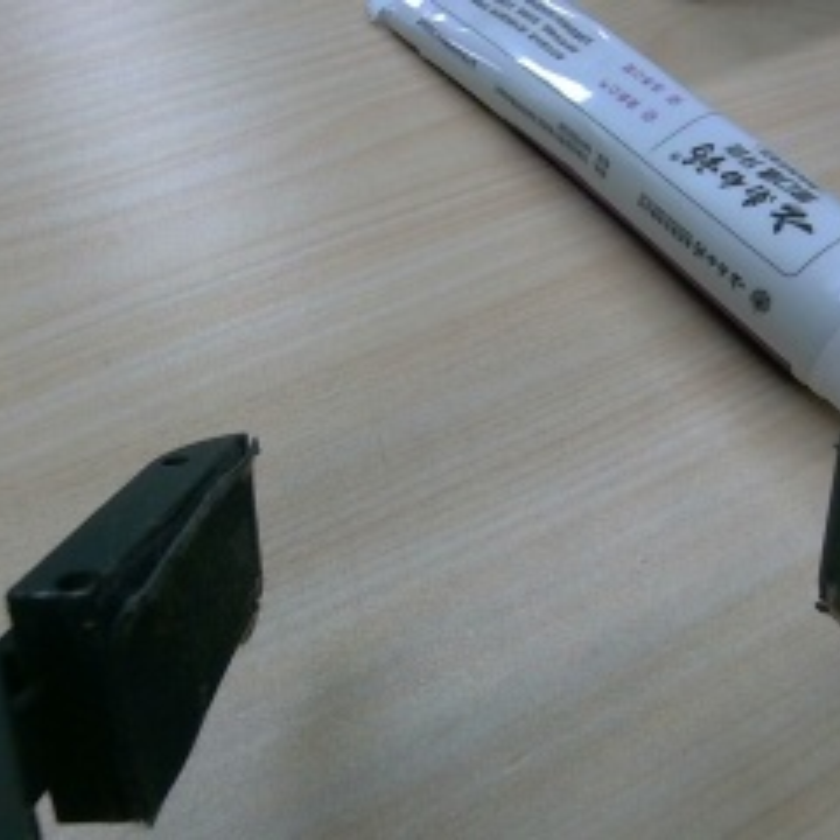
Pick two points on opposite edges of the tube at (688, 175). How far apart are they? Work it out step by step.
Physical size ≈ 3.0 cm
Endpoints: (641, 233), (733, 123)
Apparent size = sqrt((733 - 641)^2 + (233 - 123)^2) = 143 px
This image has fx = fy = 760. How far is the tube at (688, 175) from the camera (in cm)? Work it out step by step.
Distance = focal length * physical size / apparent size = 760 * 3.0 / 143 = 15.9 cm
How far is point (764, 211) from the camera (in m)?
0.15
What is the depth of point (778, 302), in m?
0.14
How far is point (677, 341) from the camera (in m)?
0.16
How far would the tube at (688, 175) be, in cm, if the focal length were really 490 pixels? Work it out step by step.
Distance = focal length * physical size / apparent size = 490 * 3.0 / 143 = 10.3 cm
